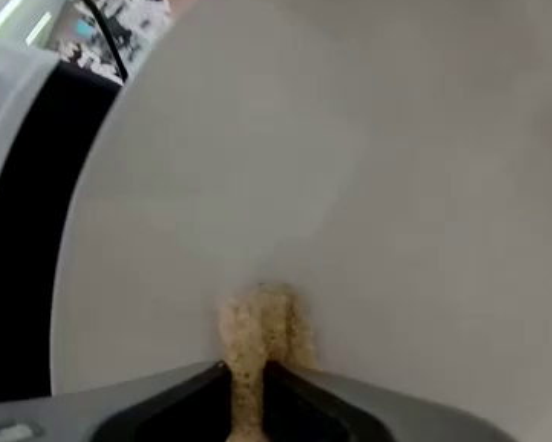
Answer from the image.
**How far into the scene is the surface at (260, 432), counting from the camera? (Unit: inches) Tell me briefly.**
The surface at (260, 432) is at a depth of 3.4 inches.

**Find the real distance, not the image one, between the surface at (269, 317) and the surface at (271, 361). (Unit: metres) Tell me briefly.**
The surface at (269, 317) and the surface at (271, 361) are 0.022 metres apart.

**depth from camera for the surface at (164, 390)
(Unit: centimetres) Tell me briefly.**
The estimated depth of the surface at (164, 390) from the camera is 6.3 centimetres.

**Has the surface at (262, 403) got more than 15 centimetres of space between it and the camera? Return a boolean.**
false

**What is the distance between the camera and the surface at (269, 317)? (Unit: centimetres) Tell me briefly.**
The camera is separated from the surface at (269, 317) by 10.9 centimetres.

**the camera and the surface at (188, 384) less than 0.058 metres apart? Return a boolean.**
false

